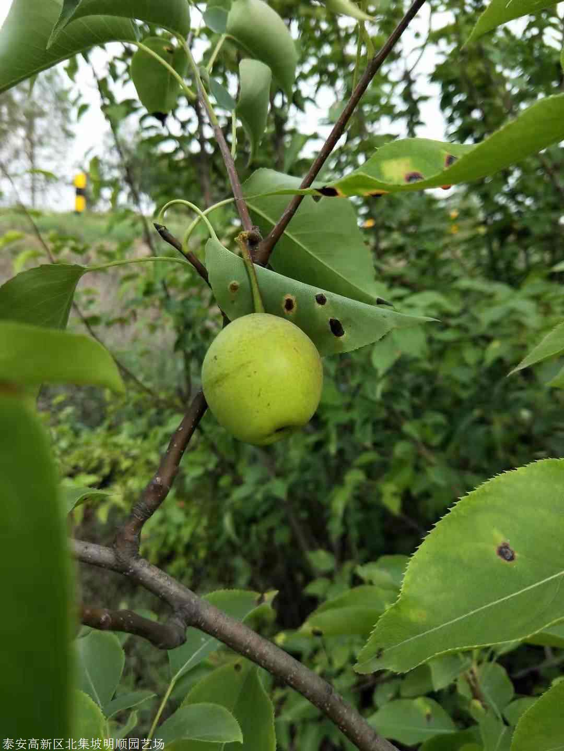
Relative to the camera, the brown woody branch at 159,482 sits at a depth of 25.2 centimeters.
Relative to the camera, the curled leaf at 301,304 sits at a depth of 26.5 centimeters.
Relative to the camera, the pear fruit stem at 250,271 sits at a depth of 25.9 centimeters.
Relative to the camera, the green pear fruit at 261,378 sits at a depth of 24.6 centimeters.
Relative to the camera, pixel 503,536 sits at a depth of 20.7 centimeters.
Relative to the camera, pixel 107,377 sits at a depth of 13.4 centimeters.
